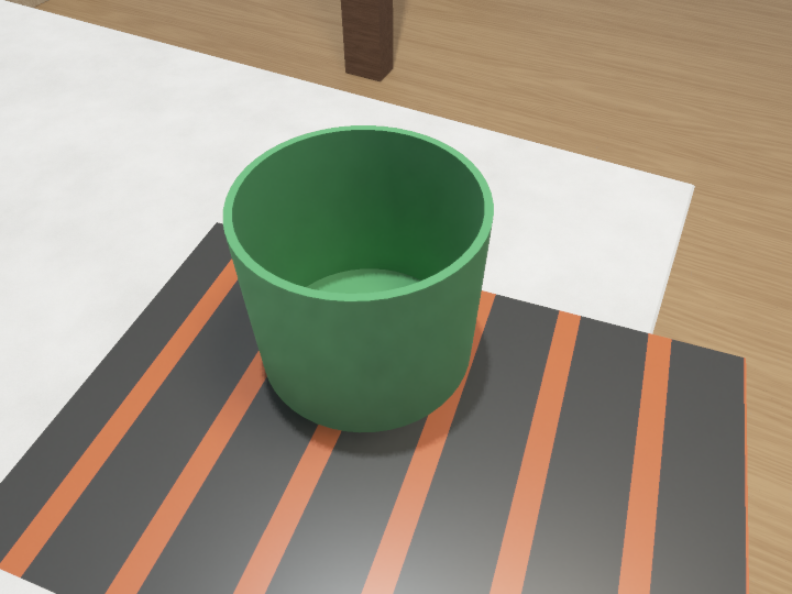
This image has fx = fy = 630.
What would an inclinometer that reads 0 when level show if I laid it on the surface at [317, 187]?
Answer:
Approx. 89°
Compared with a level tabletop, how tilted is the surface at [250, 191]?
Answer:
Approx. 90°
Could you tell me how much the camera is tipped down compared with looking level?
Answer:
Approx. 48°
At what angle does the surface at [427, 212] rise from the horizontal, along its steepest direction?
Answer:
Approx. 89°
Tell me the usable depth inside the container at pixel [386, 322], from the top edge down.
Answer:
Approx. 0.105 meters
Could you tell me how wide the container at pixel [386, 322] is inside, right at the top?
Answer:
Approx. 0.119 meters
